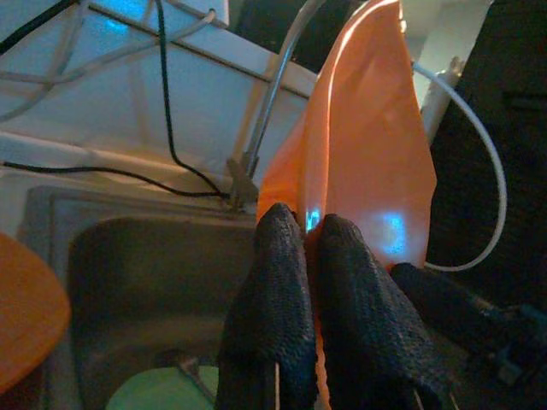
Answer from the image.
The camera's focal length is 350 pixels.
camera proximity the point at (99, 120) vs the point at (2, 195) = the point at (2, 195)
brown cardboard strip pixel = not in this picture
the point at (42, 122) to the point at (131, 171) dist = 4.5 inches
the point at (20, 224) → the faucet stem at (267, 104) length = 12.8 inches
